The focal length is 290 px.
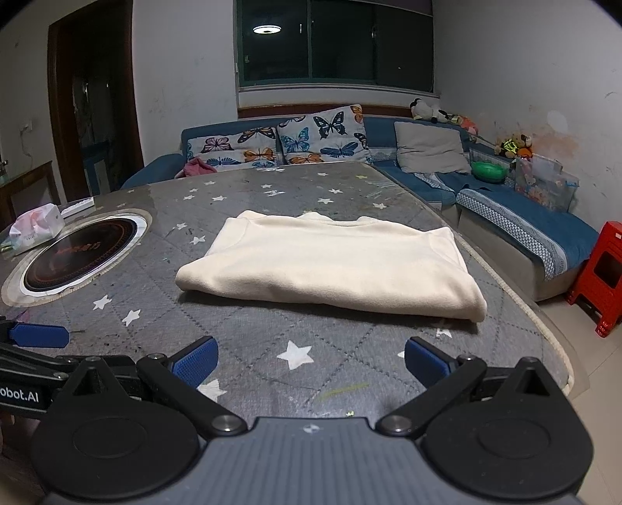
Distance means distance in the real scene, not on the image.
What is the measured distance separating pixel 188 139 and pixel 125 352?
6.372 ft

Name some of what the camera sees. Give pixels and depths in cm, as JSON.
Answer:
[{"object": "cream garment", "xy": [331, 260], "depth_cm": 25.5}, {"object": "tabletop", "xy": [319, 346], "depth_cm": 21.0}]

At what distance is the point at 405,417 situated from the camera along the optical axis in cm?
5.8

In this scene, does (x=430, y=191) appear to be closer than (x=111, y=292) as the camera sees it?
No

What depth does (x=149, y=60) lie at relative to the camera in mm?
1451

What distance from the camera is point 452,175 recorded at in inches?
70.07

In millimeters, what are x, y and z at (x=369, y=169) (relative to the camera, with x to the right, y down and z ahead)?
(138, -233, 643)

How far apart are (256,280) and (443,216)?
1.049 feet

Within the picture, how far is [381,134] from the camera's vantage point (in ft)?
6.430

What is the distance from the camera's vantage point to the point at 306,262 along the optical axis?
0.254 metres

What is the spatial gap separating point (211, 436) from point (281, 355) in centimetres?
15.2

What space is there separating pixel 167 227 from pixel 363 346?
34.8cm

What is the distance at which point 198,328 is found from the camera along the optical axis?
0.744 feet

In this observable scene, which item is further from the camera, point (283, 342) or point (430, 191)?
point (430, 191)

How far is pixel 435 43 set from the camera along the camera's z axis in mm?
2215

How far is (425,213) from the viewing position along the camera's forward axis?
42.0 cm

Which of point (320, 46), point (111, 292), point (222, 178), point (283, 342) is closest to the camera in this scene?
point (283, 342)

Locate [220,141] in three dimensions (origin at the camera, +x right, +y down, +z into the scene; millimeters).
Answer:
(-597, -849, 1721)
